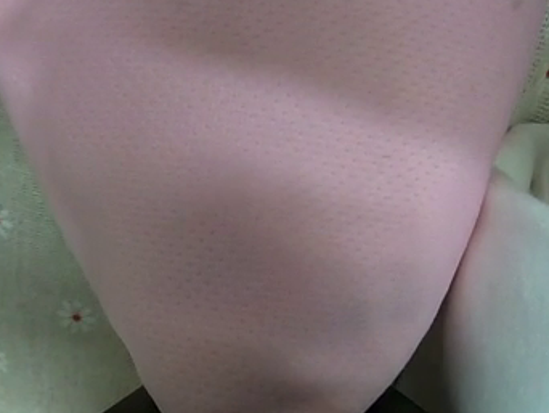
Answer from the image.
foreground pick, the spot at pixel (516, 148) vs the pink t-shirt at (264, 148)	pink t-shirt at (264, 148)
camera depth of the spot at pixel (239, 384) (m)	0.094
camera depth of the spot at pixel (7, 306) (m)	0.179
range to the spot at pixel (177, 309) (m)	0.092
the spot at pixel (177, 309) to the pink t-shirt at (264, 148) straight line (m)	0.027
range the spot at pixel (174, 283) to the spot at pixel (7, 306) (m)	0.109
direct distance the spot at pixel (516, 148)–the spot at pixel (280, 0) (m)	0.055
